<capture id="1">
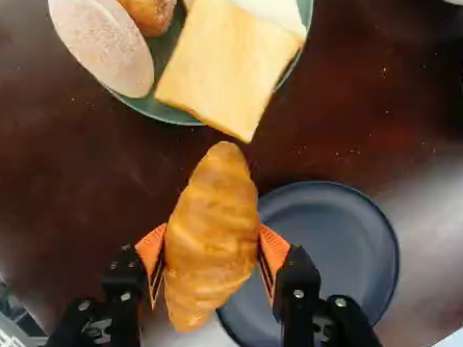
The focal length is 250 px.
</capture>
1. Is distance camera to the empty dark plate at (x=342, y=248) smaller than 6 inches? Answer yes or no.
No.
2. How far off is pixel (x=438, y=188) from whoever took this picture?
14.2 inches.
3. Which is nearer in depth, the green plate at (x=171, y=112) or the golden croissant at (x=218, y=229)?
The golden croissant.
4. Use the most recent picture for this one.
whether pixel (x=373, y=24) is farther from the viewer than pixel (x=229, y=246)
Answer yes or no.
Yes.
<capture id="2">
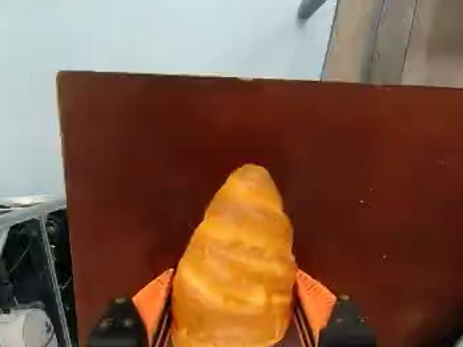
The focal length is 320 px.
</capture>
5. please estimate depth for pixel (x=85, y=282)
7.3 inches.
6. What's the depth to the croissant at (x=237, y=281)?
5.9 inches.
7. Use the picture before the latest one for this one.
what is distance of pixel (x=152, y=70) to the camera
9.9 inches.
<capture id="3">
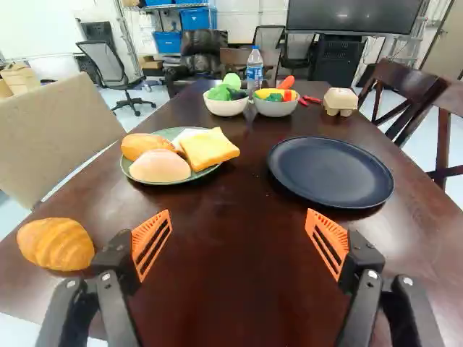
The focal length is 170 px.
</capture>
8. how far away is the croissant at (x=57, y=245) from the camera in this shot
8.6 inches.
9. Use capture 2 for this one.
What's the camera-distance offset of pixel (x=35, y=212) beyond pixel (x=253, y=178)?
18.2 inches.
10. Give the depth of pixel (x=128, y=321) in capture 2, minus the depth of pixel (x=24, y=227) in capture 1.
-5.8 inches.
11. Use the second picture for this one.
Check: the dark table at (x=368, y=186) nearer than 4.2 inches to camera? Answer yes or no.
No.
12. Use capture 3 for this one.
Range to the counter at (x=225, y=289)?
8.4 inches.
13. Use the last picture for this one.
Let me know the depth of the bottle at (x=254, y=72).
26.3 inches.
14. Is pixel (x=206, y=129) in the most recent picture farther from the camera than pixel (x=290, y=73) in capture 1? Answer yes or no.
Yes.
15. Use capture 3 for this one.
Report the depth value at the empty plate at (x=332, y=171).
15.1 inches.
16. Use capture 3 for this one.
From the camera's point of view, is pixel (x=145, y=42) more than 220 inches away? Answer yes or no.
No.
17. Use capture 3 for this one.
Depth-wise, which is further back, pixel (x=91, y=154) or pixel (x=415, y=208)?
Pixel (x=91, y=154).
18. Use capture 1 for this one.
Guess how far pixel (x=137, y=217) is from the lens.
11.5 inches.
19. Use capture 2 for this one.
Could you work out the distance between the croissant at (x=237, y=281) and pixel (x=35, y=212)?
24.4 inches.
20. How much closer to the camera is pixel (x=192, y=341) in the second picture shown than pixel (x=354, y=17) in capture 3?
85.4 inches.
